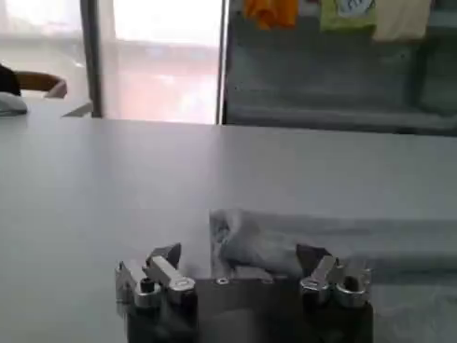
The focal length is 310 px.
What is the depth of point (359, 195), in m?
0.367
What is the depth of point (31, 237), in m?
0.266
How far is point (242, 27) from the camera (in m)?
1.377
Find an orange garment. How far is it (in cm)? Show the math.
Position in the image: (274, 13)
Endpoints: (244, 14), (297, 14)
Apparent span = 297 - 244 = 53 px
Actual span ≈ 17.3 cm
Distance from the camera = focal length * actual span / apparent span = 310 * 17.3 / 53 = 101.2 cm
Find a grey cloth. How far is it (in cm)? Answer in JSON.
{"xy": [445, 264], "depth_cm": 25.4}
